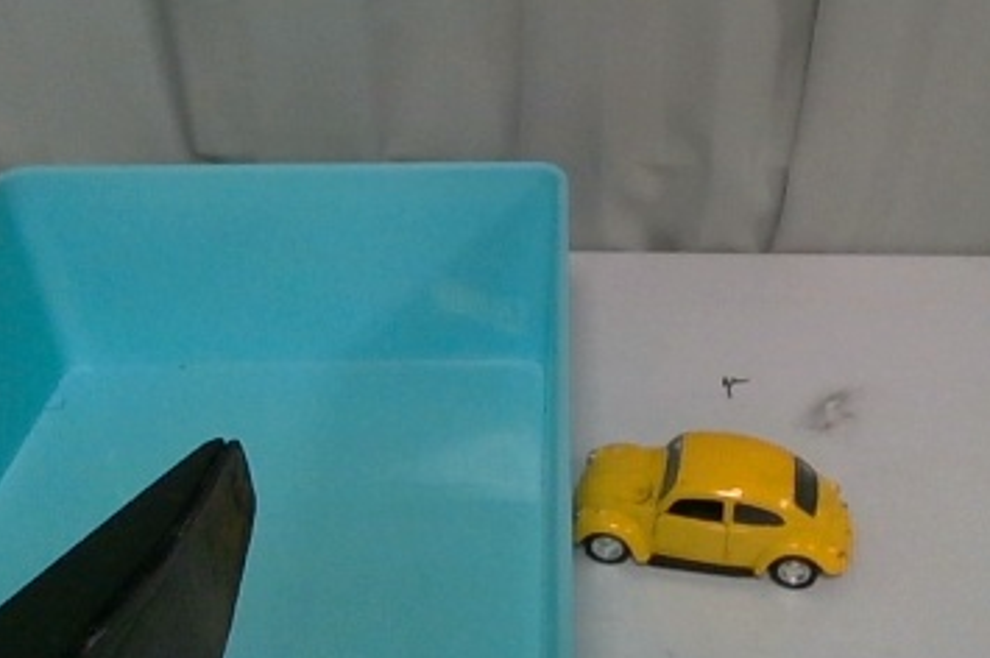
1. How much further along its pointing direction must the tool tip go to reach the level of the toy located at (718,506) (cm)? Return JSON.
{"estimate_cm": 21.9}
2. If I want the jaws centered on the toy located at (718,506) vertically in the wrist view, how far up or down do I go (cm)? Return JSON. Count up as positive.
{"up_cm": -22.4}
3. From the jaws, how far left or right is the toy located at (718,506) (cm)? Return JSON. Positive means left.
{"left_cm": -4.2}
